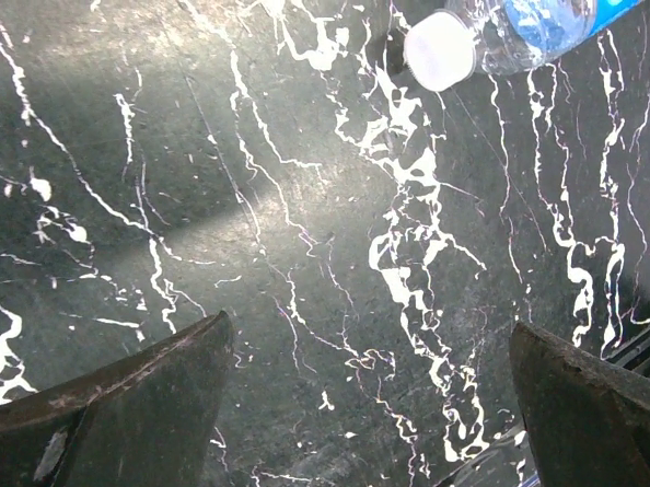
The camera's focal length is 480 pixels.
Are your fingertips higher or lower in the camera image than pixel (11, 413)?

higher

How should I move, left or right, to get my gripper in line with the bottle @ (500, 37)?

right

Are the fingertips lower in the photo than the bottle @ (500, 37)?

yes

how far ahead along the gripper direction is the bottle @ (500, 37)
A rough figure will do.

roughly 5 in

